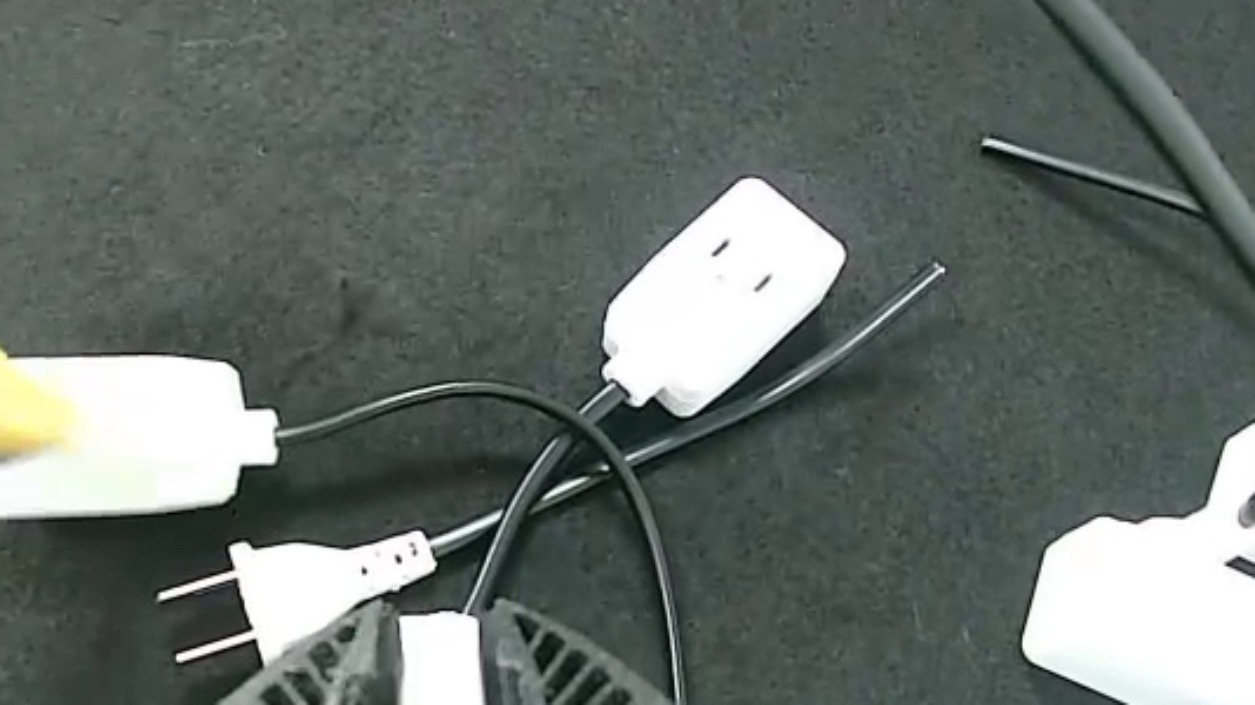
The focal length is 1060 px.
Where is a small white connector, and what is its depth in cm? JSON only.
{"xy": [443, 692], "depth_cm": 12.9}
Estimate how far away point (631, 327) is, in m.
0.228
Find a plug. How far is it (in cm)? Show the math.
Pixel: (750, 264)
Edges: (626, 391), (802, 215)
Size in pixels = sqrt((802 - 626)^2 + (391 - 215)^2) = 249 px
True size: about 5.4 cm
Distance = focal length * true size / size in pixels = 1060 * 5.4 / 249 = 23.0 cm
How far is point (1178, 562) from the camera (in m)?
0.202
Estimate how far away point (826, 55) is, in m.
0.275
